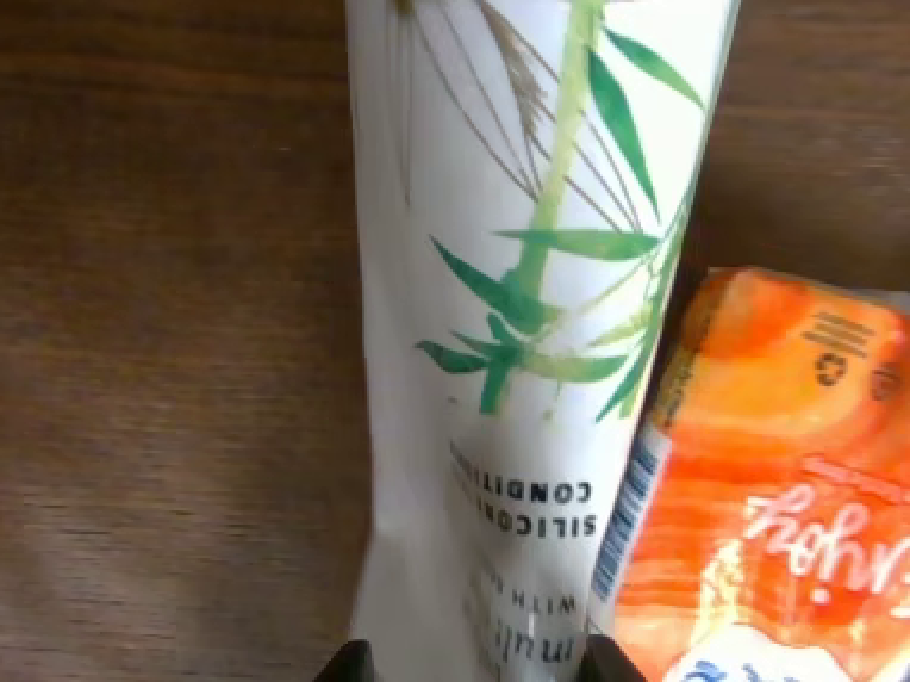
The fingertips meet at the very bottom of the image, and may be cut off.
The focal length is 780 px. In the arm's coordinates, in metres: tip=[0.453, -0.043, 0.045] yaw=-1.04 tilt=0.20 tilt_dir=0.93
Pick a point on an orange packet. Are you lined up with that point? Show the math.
Orange packet: at (849, 432)
Where the gripper would land: (500, 515)
Error right in the image ~ 0.050 m
Error up in the image ~ 0.025 m
Image right, in the arm's axes = (cos(yaw), sin(yaw)) = (cos(-1.04), sin(-1.04)) = (0.506, -0.862)
Image up, in the arm's axes = (-sin(yaw), cos(yaw)) = (0.862, 0.506)
Move = error right * image right + error up * image up = 0.050 * (0.506, -0.862) + 0.025 * (0.862, 0.506) = (0.047, -0.030) m
Target = tip + move = (0.453, -0.043) + (0.047, -0.030) = (0.500, -0.073) m
Distance to move = sqrt(0.047**2 + (-0.030)**2) = 0.056 m
Lined up (within 0.02 m)? 0.056 >= 0.02, so no
